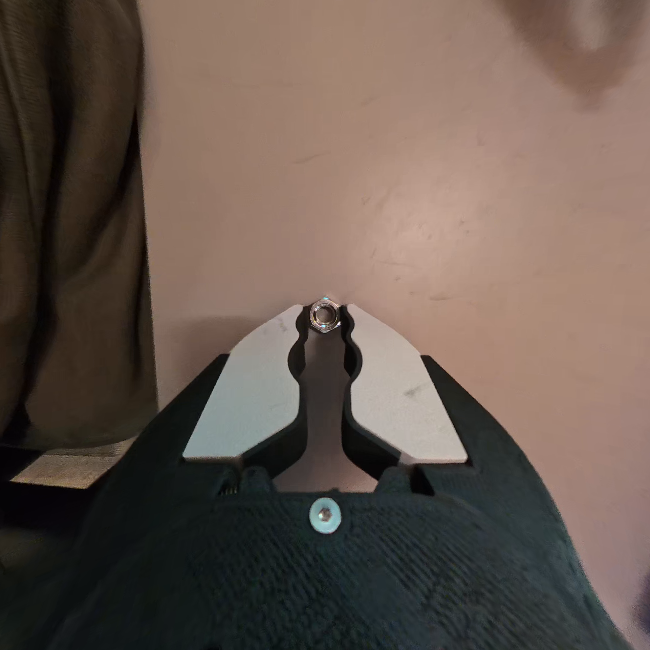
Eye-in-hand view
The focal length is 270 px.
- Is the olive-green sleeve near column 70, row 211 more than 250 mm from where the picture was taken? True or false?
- False.
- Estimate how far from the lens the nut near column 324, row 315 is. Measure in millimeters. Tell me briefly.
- Roughly 144 mm.
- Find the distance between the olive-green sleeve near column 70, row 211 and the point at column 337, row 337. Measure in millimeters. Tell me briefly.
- approx 139 mm
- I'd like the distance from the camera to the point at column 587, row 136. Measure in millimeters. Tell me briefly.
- Roughly 134 mm from the viewpoint.
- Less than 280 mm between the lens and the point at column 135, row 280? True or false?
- True.
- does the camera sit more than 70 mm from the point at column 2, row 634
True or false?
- True.
